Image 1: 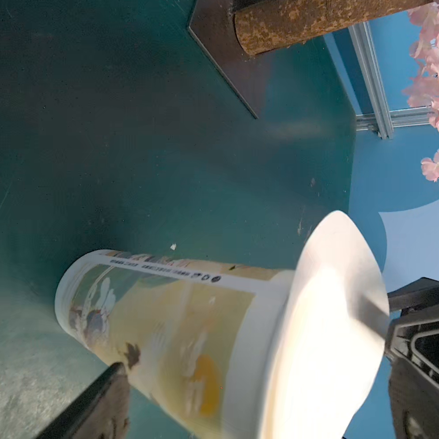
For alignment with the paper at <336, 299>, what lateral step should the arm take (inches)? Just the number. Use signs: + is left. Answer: -1.3
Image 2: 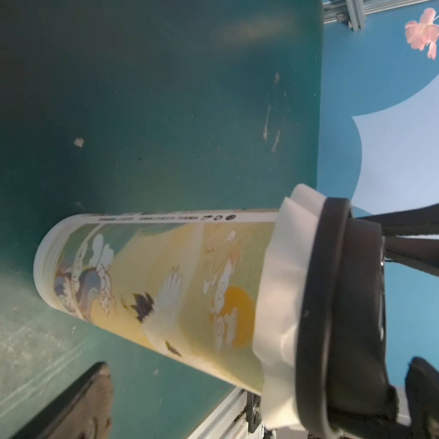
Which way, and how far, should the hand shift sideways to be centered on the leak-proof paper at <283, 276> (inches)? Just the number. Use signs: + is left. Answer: -0.3
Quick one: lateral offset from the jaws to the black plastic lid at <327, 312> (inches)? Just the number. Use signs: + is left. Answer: -0.8
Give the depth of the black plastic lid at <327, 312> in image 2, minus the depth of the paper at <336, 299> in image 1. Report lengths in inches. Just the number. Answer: -1.8
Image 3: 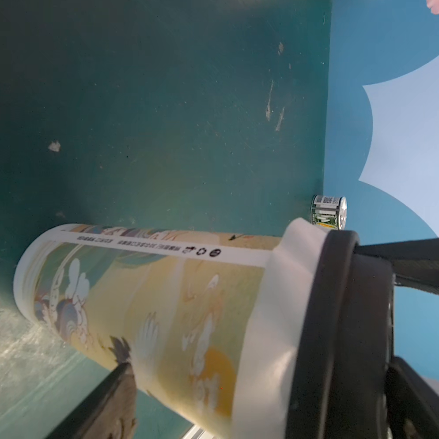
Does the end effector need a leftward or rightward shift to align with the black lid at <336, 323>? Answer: right
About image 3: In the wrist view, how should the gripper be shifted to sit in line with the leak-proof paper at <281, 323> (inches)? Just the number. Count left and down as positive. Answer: [-0.2, -0.8]
